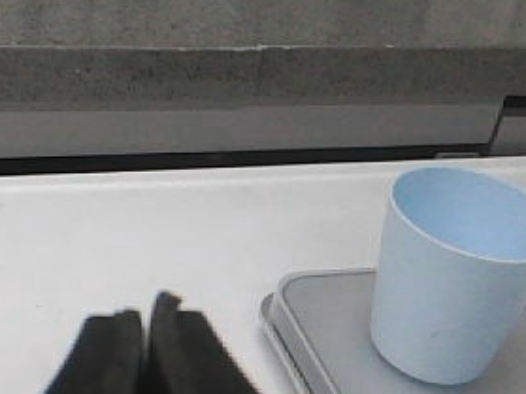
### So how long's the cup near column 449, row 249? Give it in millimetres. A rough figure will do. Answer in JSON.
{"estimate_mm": 103}

